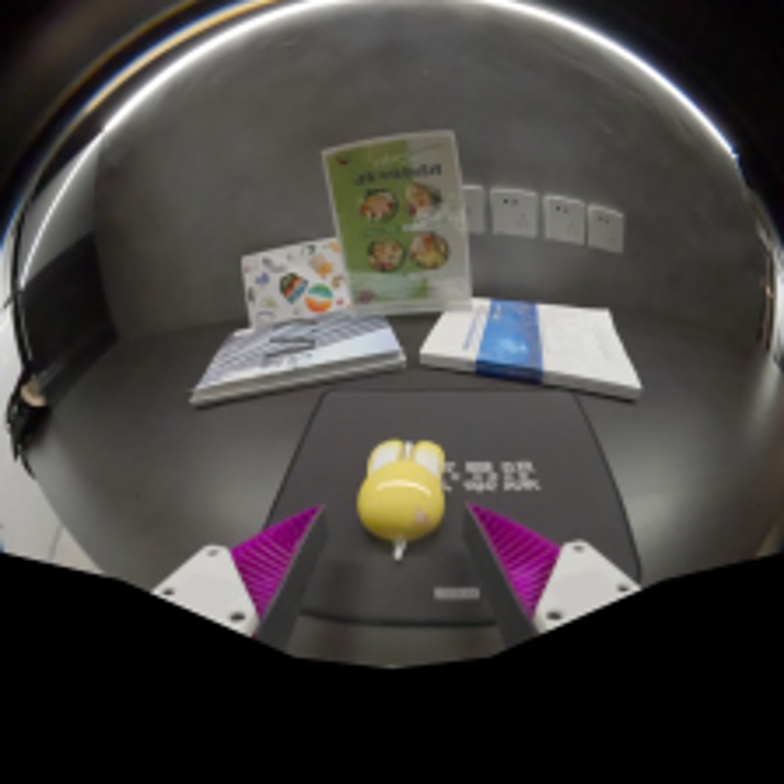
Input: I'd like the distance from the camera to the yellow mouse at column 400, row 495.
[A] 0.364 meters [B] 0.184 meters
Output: B
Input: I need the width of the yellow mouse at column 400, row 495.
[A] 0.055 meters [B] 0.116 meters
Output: A
